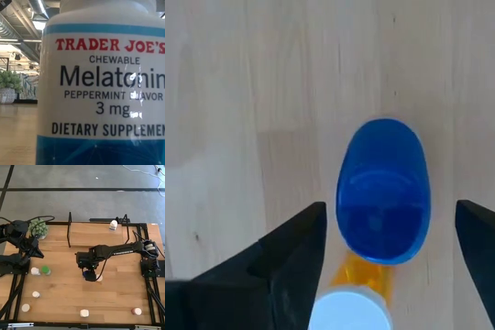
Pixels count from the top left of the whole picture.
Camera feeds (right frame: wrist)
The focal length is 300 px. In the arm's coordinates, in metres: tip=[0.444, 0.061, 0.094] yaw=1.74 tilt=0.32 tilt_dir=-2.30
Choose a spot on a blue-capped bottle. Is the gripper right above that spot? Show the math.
Blue-capped bottle: at (383, 189)
Spot straight below the gripper: (393, 214)
Gap right in the picture ≈ -0.002 m
Gap up in the picture ≈ 0.010 m
Picture right, in the arm's axes = (cos(yaw), sin(yaw)) = (cos(1.74), sin(1.74)) = (-0.168, 0.986)
Picture up, in the arm's axes = (-sin(yaw), cos(yaw)) = (-0.986, -0.168)
Move = gap right · picture right + gap up · picture up = -0.002 · (-0.168, 0.986) + 0.010 · (-0.986, -0.168) = (-0.010, -0.004) m
Target = tip + move = (0.444, 0.061) + (-0.010, -0.004) = (0.434, 0.057) m
Distance to move = √((-0.010)² + (-0.004)²) = 0.011 m
Lined up (within 0.02 m)? 0.011 < 0.02, so yes
